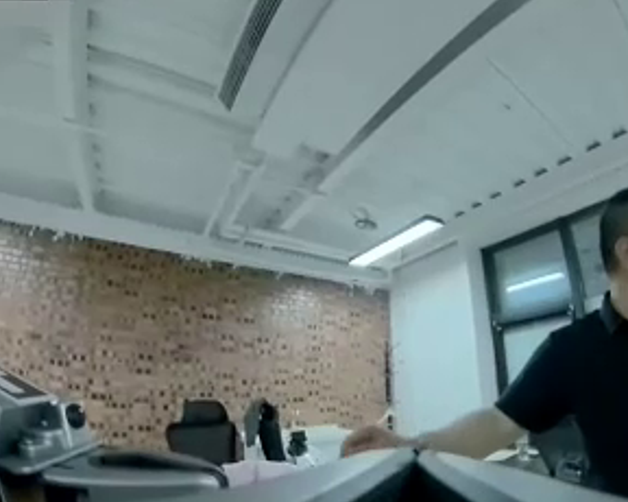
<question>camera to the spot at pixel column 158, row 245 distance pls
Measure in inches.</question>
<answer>128.5 in</answer>
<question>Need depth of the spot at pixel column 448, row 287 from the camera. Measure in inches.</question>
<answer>129.6 in</answer>
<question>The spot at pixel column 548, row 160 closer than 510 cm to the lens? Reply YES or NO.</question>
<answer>YES</answer>
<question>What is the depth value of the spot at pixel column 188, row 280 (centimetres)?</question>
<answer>351.8 cm</answer>
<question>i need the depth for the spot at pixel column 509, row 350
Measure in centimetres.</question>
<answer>268.5 cm</answer>
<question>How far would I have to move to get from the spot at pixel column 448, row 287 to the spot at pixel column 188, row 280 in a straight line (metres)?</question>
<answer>2.729 m</answer>
